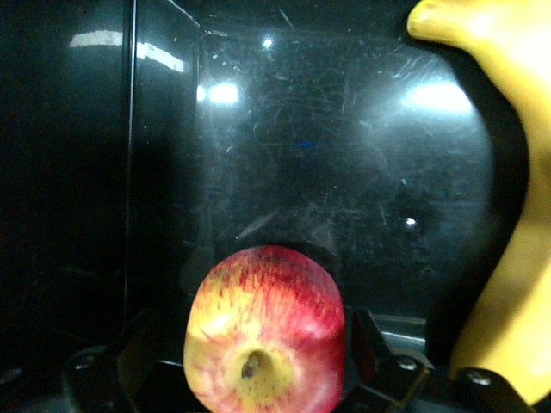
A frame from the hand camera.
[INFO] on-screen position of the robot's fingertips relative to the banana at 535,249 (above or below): Below.
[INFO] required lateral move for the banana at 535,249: Right.
